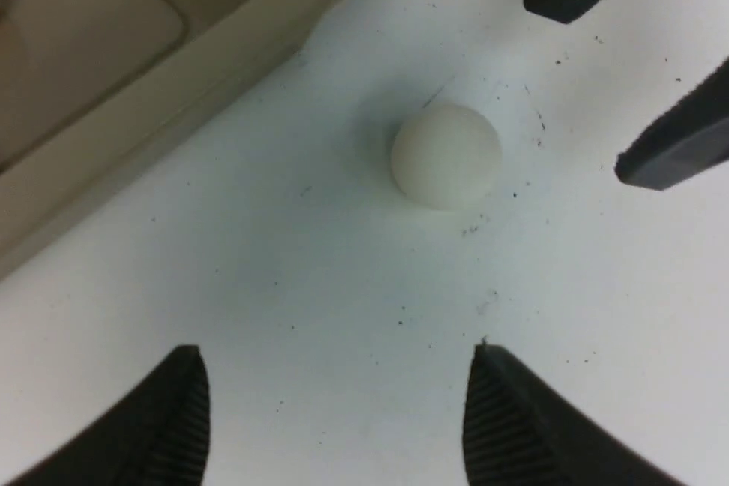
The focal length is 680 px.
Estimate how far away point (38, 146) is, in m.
0.256
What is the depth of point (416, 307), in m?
0.266
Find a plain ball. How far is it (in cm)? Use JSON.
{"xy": [447, 153], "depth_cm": 25.4}
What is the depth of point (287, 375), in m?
0.245
